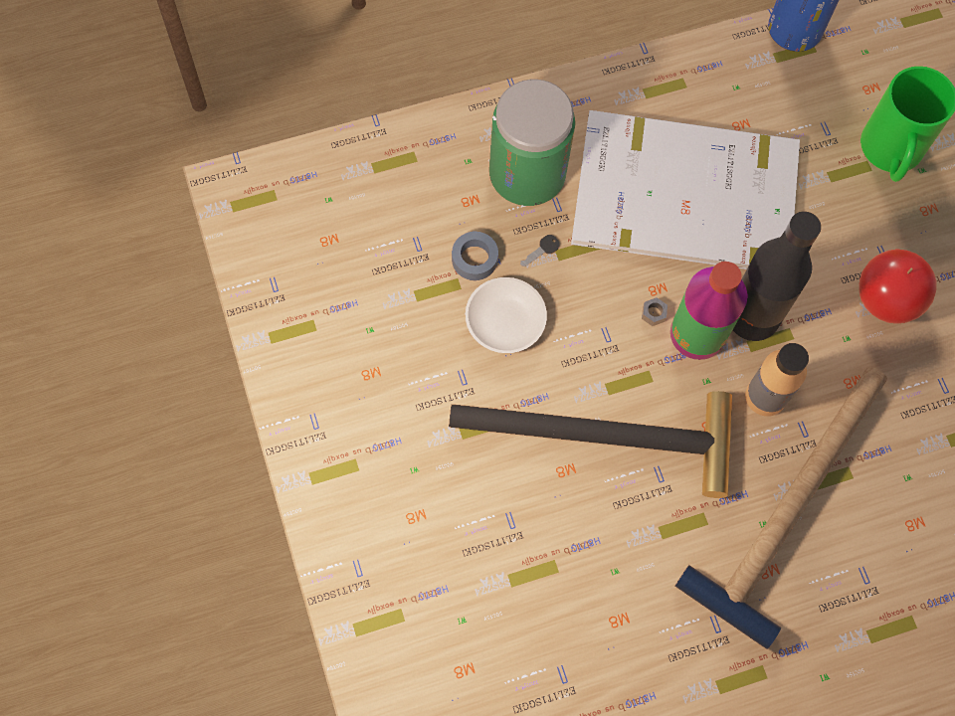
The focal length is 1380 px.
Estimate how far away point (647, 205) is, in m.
1.55
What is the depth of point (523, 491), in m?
1.45
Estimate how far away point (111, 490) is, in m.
2.38
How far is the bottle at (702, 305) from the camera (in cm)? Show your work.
Physical size ≈ 5.9 cm
Endpoints: (683, 296), (736, 322)
Size in pixels = √((736 − 683)² + (322 − 296)²) = 59 px
Distance = focal length × physical size / size in pixels = 1380 × 5.9 / 59 = 138.0 cm
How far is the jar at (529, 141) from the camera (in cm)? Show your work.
Physical size ≈ 8.4 cm
Endpoints: (492, 139), (571, 145)
Size in pixels = √((571 − 492)² + (145 − 139)²) = 79 px
Distance = focal length × physical size / size in pixels = 1380 × 8.4 / 79 = 146.7 cm
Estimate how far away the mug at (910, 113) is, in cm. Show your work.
Physical size ≈ 12.4 cm
Endpoints: (875, 165), (939, 72)
Size in pixels = √((939 − 875)² + (165 − 72)²) = 113 px
Distance = focal length × physical size / size in pixels = 1380 × 12.4 / 113 = 151.4 cm
